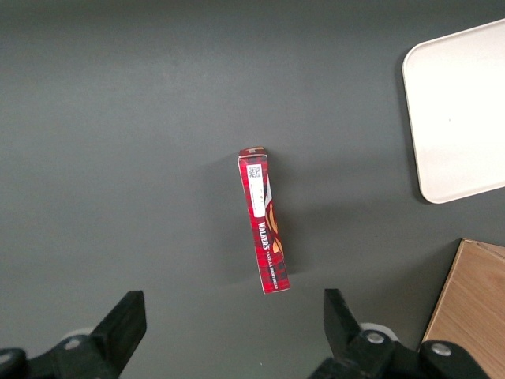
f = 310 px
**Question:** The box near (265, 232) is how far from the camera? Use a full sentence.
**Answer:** From where the picture was taken, the box is about 0.438 m away.

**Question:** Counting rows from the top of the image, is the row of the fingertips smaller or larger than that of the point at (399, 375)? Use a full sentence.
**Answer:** The row number is smaller for the fingertips.

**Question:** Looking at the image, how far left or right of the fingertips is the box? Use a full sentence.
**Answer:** The lateral move that lines the hand up with the box is 0.029 m right.

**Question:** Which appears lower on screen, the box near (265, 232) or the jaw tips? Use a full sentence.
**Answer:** In the photo, the jaw tips appear lower than the box near (265, 232).

